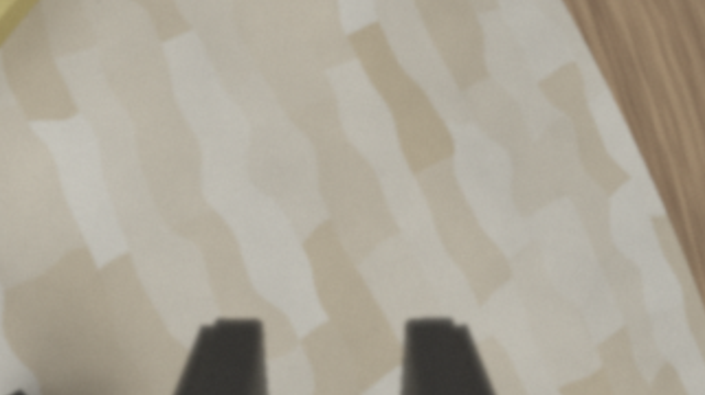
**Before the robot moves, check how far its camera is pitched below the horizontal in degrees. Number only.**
75

